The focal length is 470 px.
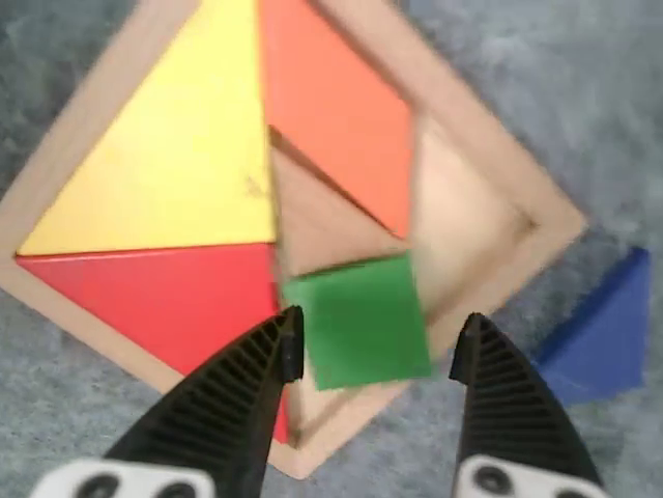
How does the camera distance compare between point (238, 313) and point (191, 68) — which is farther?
point (238, 313)

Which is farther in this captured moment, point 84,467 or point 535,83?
point 535,83

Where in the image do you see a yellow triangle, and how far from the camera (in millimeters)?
[175,175], 131 millimeters

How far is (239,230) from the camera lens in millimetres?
136

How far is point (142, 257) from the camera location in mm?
138

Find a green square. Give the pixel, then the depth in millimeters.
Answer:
(363, 322), 144 millimeters

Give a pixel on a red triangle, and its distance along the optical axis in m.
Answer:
(156, 292), 0.142 m

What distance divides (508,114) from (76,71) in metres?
0.124

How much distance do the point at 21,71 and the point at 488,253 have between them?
145mm

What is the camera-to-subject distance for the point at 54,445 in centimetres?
17.0

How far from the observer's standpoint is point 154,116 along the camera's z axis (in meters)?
0.126

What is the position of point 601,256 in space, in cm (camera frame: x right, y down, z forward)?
(9.0, 0.4, 15.4)

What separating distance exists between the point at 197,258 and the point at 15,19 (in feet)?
0.267

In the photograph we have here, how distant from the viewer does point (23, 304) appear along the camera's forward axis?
15.1 cm

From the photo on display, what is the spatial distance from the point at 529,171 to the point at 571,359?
68 mm

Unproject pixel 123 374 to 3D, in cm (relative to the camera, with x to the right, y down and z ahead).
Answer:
(-6.9, 4.4, 16.1)

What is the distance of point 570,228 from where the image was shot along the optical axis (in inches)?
5.67

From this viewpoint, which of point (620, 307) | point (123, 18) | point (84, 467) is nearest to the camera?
point (84, 467)

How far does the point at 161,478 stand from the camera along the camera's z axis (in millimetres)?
73

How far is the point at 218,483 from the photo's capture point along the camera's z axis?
0.248 ft
